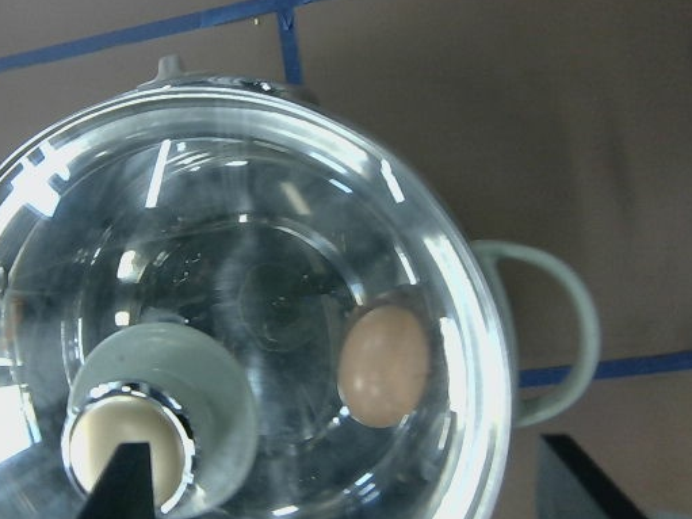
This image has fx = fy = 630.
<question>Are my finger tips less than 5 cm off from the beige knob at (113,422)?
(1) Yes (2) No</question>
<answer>2</answer>
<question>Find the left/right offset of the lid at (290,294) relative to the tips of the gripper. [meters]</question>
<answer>0.013 m left</answer>
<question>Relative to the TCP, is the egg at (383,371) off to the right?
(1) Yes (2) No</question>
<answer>1</answer>
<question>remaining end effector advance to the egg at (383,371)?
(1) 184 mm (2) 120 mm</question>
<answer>2</answer>
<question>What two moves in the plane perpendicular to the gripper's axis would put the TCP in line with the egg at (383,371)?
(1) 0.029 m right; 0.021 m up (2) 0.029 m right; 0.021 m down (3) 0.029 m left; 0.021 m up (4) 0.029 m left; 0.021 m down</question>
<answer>2</answer>
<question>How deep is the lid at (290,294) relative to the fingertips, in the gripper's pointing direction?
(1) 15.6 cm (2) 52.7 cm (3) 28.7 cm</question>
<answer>1</answer>
